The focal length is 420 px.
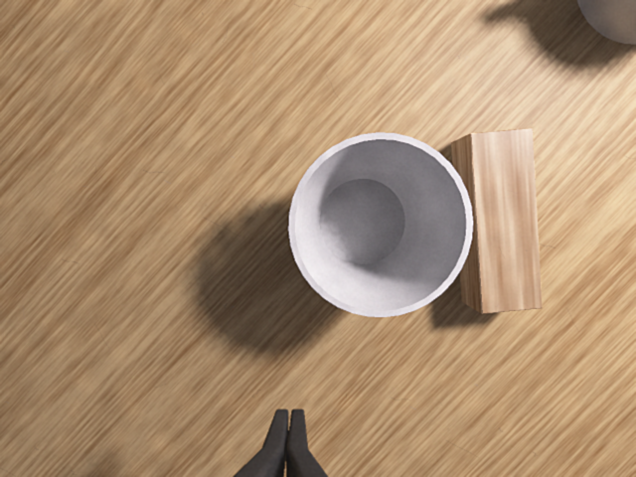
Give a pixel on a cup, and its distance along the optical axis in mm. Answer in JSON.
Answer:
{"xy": [381, 225], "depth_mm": 277}

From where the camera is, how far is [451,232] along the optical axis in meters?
0.218

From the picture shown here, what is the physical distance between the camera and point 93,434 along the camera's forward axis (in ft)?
0.943

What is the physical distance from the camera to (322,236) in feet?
0.908

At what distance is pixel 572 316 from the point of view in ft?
0.943

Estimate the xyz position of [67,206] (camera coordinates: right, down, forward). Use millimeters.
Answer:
(-164, -21, 277)

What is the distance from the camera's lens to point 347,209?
0.905 ft

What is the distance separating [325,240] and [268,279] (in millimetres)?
46

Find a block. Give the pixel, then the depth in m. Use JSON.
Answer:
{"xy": [500, 221], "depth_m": 0.247}

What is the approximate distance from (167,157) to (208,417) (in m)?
0.177

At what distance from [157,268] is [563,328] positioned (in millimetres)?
277

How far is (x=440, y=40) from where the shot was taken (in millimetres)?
274

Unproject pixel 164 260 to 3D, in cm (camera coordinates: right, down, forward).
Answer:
(-10.2, 1.5, 28.0)

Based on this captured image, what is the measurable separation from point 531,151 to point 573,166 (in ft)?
0.192

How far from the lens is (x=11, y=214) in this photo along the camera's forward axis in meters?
0.276

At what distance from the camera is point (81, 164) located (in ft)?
0.902
